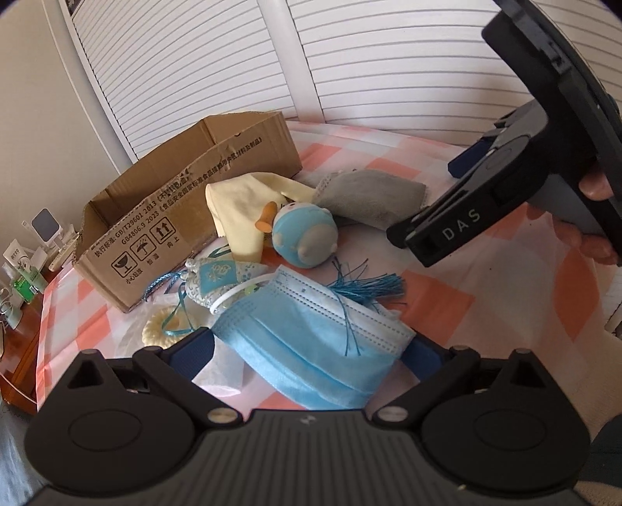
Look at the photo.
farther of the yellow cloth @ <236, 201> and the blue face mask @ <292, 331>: the yellow cloth
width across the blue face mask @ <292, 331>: 0.054 m
